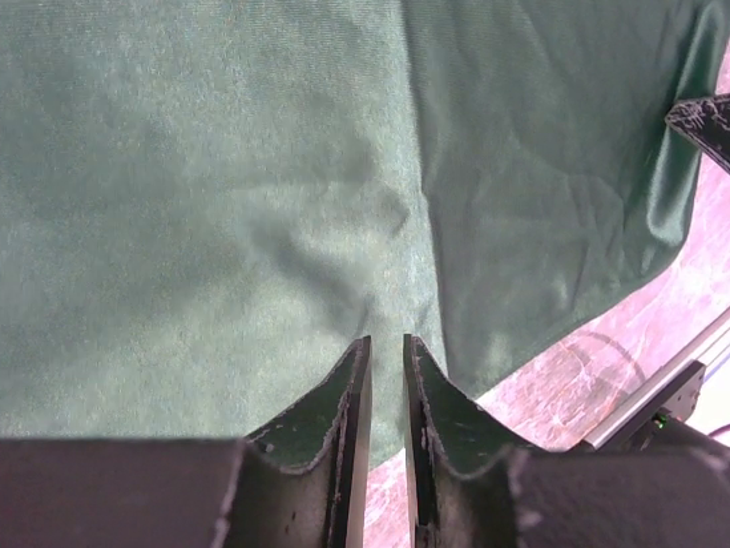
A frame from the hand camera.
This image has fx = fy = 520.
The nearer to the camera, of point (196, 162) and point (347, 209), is point (196, 162).
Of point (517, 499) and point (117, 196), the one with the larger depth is point (117, 196).
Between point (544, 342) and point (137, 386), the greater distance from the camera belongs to point (544, 342).
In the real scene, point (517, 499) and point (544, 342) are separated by 28.6cm, point to point.
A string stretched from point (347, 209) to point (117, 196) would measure 7.5cm.
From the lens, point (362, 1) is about 16.3cm away.
